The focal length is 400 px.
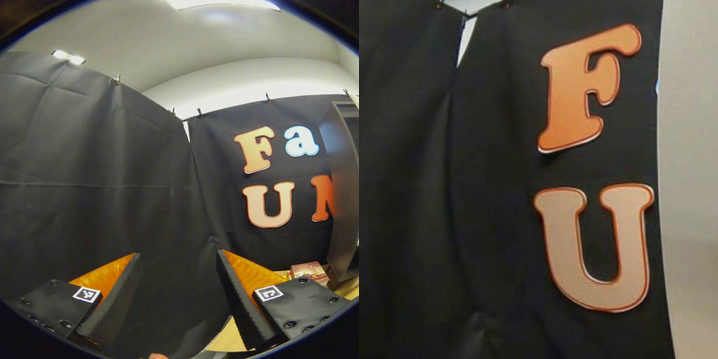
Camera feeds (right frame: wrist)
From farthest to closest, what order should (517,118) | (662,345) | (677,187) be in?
(517,118) → (662,345) → (677,187)

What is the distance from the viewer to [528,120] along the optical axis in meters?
1.013

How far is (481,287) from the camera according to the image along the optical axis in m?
0.799

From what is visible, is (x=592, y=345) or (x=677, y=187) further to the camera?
(x=592, y=345)

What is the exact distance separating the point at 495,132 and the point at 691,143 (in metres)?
0.831

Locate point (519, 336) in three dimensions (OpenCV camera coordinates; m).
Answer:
(-0.074, 0.356, 0.792)

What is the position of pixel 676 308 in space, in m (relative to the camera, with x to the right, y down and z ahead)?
(0.056, 0.064, 0.156)

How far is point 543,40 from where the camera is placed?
105.3 centimetres

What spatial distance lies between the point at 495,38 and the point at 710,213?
1.026 metres

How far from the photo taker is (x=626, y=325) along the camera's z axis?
31.45 inches

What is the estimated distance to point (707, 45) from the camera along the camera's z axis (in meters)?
0.165

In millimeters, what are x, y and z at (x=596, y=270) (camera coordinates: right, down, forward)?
(122, 226, 857)

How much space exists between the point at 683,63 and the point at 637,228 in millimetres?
655

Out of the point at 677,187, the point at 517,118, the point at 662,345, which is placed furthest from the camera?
the point at 517,118

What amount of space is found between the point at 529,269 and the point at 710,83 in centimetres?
77.4

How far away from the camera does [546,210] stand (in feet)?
3.022

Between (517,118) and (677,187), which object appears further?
(517,118)

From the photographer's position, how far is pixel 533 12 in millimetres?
1114

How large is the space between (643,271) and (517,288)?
28.5 cm

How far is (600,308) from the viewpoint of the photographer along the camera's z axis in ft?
2.749

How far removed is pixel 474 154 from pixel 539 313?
41.2 cm

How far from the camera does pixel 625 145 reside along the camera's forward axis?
0.839 metres
